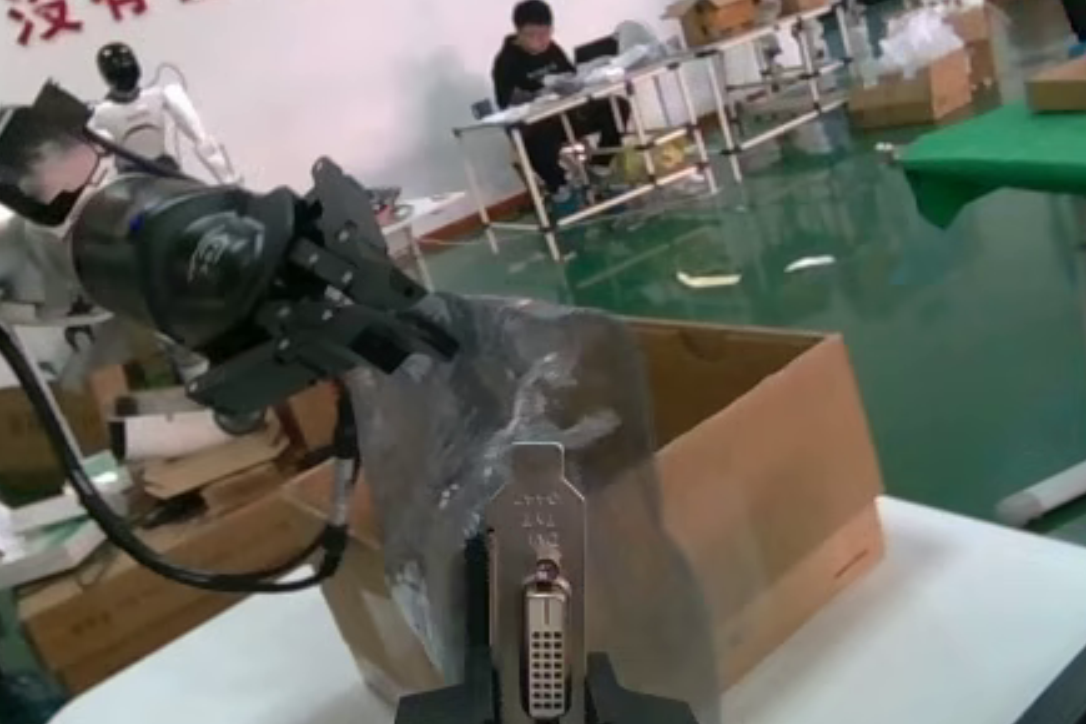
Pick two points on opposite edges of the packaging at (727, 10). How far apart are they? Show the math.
Physical size ≈ 38.4 cm
Endpoints: (680, 25), (757, 2)
Size in the image = √((757 - 680)² + (25 - 2)²) = 80 px
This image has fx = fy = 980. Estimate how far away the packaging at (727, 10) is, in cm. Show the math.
Distance = focal length × physical size / size in the image = 980 × 38.4 / 80 = 470.4 cm
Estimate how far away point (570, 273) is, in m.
4.311
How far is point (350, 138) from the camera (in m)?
5.198
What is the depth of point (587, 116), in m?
4.896
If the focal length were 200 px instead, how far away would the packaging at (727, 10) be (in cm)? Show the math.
Distance = focal length × physical size / size in the image = 200 × 38.4 / 80 = 96.0 cm
